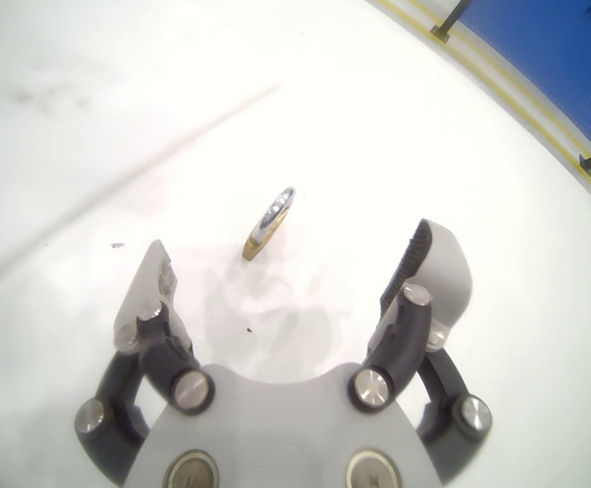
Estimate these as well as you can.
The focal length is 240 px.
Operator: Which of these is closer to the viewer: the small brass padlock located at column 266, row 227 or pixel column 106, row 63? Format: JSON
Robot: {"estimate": "small brass padlock located at column 266, row 227"}
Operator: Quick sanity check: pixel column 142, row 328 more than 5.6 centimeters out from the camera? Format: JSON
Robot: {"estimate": true}
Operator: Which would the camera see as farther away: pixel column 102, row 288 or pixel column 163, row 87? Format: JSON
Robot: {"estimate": "pixel column 163, row 87"}
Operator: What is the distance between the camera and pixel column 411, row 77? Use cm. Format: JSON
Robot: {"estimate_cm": 29}
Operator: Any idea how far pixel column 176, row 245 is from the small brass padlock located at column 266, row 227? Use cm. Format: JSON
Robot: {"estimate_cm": 8}
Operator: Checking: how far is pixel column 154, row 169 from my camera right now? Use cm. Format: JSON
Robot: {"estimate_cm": 18}
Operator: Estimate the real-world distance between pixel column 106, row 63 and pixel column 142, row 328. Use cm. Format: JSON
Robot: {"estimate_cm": 25}
